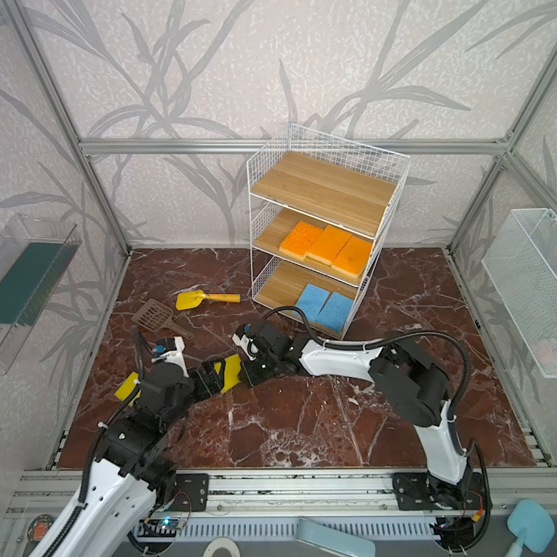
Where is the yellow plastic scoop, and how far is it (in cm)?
(189, 299), 107.7 cm
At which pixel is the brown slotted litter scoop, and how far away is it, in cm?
(153, 314), 105.4 cm
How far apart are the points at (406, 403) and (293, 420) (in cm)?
40.4
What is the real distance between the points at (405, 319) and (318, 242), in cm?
40.5
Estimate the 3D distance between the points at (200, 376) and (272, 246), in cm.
37.5
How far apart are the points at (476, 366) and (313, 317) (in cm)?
46.6
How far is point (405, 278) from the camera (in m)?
1.155
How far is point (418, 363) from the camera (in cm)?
54.2
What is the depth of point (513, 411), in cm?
87.9
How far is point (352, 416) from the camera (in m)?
0.863
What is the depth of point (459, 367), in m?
0.950
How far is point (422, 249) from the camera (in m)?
1.243
